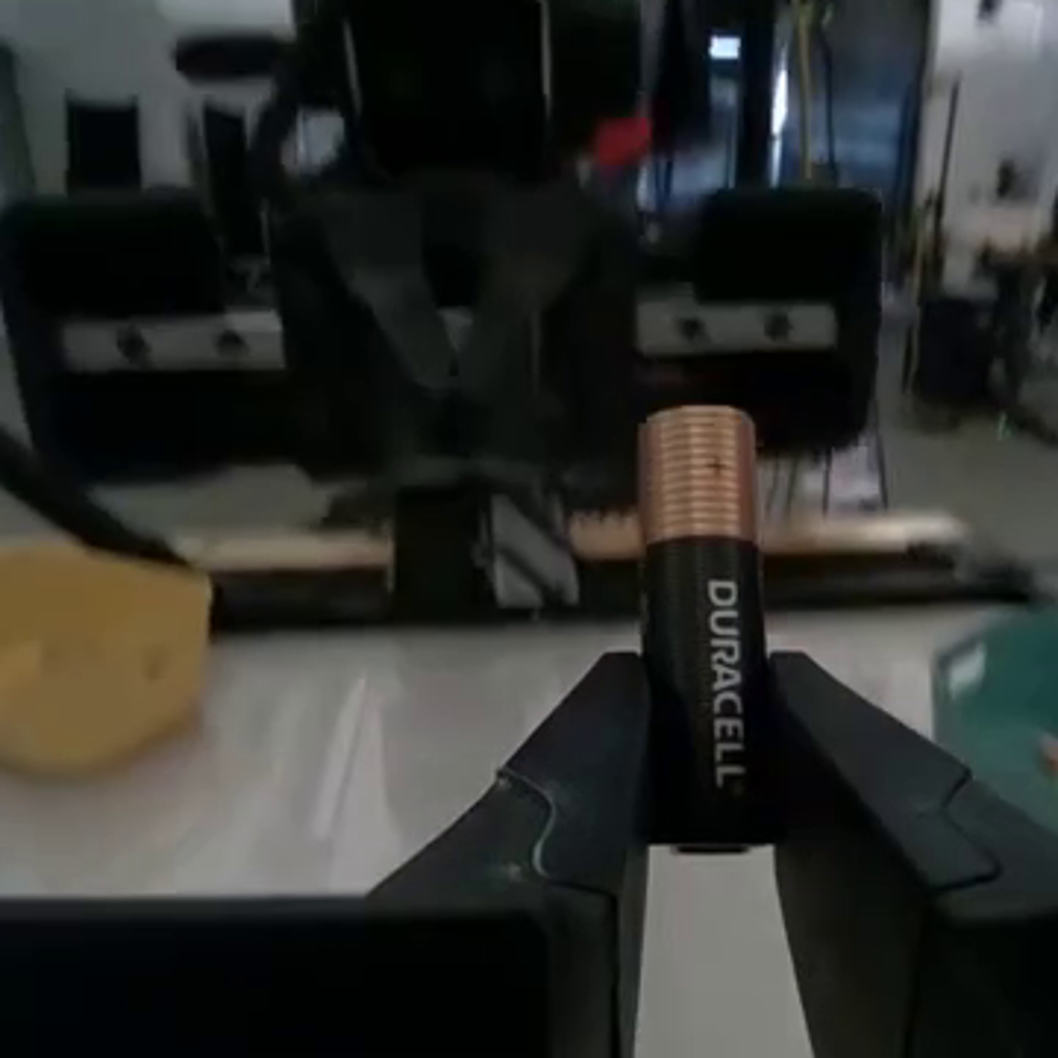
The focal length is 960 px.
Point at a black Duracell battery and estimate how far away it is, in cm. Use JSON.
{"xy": [695, 662], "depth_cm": 10.0}
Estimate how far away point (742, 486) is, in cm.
11.0
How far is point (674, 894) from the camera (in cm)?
36.0
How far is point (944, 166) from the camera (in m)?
4.824
